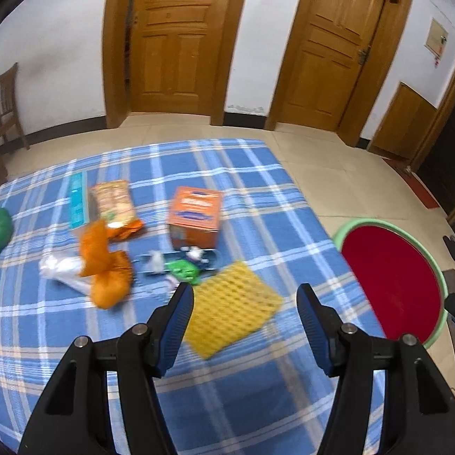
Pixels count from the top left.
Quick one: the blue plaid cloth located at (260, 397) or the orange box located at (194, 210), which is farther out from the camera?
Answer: My answer is the orange box.
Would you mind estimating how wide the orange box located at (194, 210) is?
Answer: 45mm
